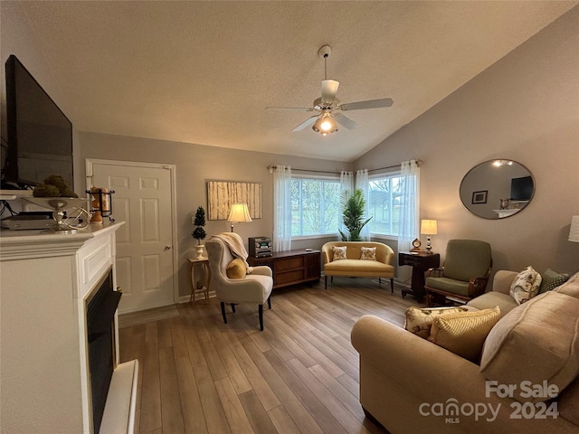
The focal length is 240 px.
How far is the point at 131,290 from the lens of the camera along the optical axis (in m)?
3.21

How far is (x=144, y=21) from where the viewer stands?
1.83 m

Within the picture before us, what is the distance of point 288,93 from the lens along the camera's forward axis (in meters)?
2.84

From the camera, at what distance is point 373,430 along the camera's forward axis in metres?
1.49

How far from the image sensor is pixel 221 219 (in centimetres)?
381

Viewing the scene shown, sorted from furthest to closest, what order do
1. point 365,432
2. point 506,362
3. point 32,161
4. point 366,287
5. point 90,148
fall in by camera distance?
1. point 366,287
2. point 90,148
3. point 365,432
4. point 32,161
5. point 506,362

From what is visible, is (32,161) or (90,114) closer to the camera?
(32,161)

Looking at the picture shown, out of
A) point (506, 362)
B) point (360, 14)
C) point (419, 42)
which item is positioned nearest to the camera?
point (506, 362)

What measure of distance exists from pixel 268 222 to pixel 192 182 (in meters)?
1.45

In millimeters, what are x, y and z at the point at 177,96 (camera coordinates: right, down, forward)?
(-1244, -1345, 2633)

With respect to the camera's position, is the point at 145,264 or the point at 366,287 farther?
the point at 366,287

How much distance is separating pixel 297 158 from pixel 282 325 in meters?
3.00

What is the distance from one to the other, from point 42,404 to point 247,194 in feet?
10.8

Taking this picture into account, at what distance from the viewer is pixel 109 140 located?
307 cm

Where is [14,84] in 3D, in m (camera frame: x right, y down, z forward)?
(-1.23, -0.59, 1.05)

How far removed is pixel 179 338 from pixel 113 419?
105cm

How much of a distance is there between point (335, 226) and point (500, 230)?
106 inches

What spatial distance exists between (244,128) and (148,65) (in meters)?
1.41

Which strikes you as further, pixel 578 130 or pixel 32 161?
pixel 578 130

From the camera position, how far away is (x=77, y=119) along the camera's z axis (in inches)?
109

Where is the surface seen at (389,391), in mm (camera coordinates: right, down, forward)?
(584, 1023, 1382)

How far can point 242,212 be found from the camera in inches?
133

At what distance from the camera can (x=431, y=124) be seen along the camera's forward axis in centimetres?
375
